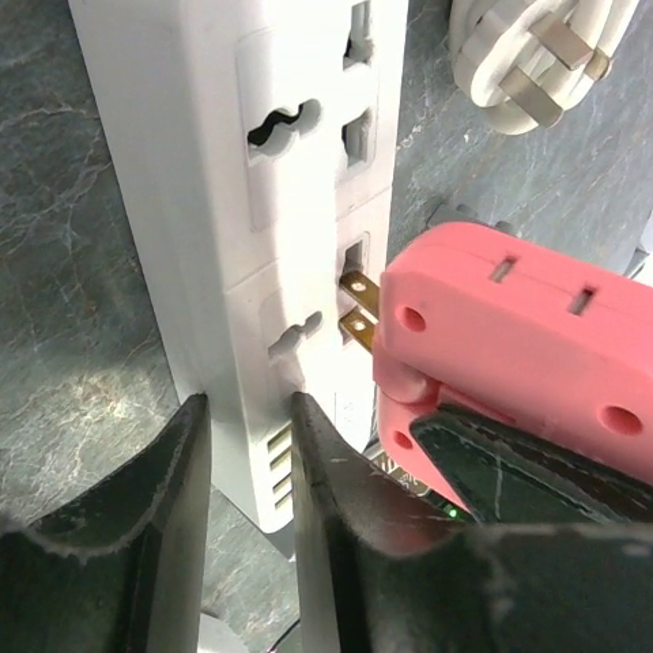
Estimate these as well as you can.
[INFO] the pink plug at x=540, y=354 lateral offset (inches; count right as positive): 1.8
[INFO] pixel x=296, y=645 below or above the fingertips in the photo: below
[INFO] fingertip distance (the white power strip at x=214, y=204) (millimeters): 66
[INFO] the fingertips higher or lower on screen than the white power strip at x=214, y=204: lower
